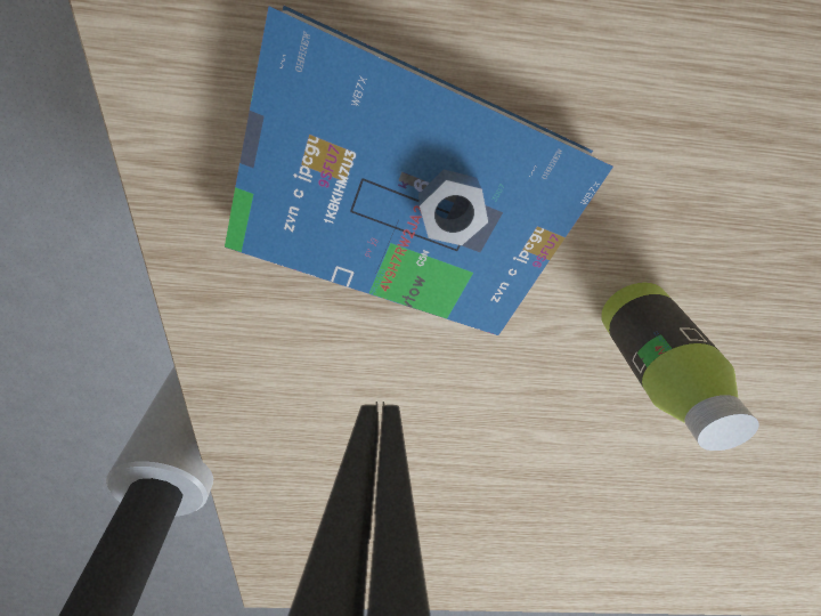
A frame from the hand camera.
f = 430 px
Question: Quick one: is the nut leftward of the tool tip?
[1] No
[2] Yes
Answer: [1] No

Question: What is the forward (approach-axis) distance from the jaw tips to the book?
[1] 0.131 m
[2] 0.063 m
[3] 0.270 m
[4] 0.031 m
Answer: [1] 0.131 m

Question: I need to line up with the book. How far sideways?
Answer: Left 0.011 m

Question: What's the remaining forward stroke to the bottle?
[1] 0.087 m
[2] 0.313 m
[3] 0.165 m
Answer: [1] 0.087 m

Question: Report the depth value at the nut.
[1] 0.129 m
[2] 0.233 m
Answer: [2] 0.233 m

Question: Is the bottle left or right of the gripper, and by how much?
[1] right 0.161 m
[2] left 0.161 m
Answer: [1] right 0.161 m

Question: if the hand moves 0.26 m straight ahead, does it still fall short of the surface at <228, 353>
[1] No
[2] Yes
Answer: [1] No

